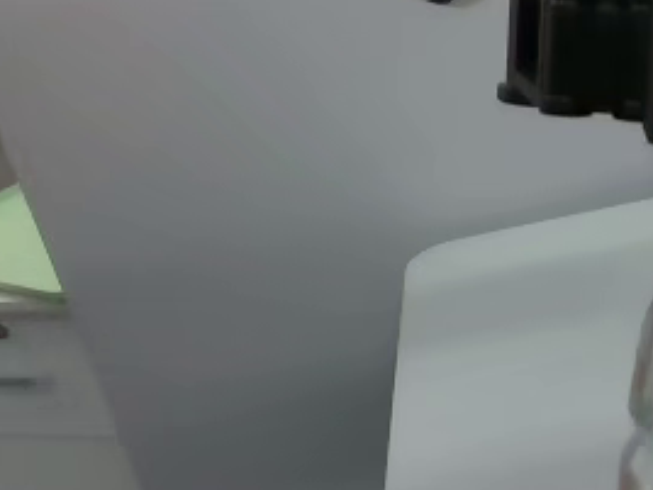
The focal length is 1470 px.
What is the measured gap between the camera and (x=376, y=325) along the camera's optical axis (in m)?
0.898

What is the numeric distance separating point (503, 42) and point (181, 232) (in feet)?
0.722

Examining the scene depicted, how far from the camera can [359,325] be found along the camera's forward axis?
35.45 inches

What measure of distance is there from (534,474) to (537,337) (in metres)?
0.125

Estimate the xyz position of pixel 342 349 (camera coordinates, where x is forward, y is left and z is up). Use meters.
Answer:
(0.907, -0.009, -0.064)

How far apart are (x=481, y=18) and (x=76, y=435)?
3.102ft

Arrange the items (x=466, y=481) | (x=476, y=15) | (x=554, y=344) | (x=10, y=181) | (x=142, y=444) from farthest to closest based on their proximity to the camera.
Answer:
(x=10, y=181), (x=142, y=444), (x=476, y=15), (x=554, y=344), (x=466, y=481)

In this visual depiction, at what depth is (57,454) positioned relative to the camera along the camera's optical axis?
5.447 feet

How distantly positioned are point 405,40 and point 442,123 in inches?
2.05

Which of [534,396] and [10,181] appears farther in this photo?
[10,181]

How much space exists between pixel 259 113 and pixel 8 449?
0.936m

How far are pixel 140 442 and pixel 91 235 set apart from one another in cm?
14.1

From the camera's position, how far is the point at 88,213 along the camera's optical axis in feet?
2.911

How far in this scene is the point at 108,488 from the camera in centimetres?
165.4

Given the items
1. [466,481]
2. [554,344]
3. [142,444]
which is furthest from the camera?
[142,444]

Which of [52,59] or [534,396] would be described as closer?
[534,396]

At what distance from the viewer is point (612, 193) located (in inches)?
33.74

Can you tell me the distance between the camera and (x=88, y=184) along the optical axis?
2.885 feet

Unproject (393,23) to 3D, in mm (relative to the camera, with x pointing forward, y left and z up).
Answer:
(830, -37, 124)

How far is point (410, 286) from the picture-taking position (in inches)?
32.20

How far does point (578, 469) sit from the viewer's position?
23.73 inches

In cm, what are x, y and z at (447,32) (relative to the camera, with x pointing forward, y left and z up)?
(83.0, -6.7, 11.9)

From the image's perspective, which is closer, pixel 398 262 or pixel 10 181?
pixel 398 262
